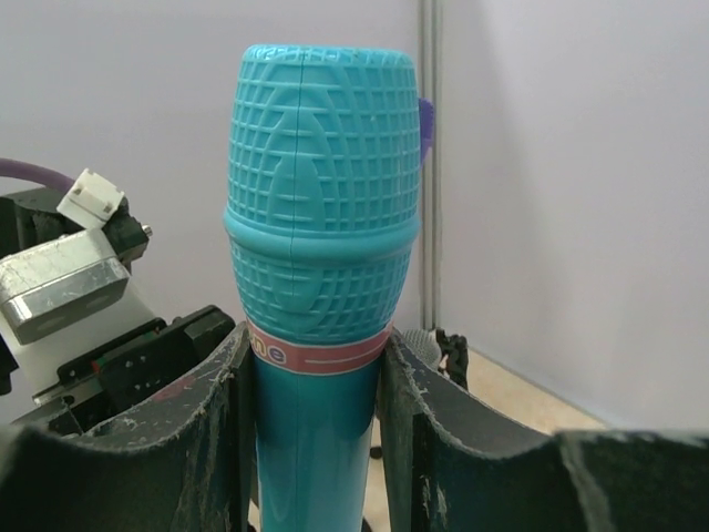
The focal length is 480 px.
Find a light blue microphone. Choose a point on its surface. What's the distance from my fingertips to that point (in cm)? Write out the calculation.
Where the fingertips would meet: at (322, 335), depth: about 14.9 cm
Light blue microphone: at (322, 183), depth: about 9.2 cm
Ahead = object depth - fingertip depth = 9.2 - 14.9 = -5.7 cm
Right of the fingertips: about 0.2 cm
Down from the fingertips: about -3.7 cm
Straight-line distance = sqrt(ahead^2 + right^2 + down^2) = sqrt((-5.7)^2 + 0.2^2 + (-3.7)^2) = 6.8 cm
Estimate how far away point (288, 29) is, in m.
0.74
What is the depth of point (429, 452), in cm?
8.1
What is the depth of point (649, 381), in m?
0.64
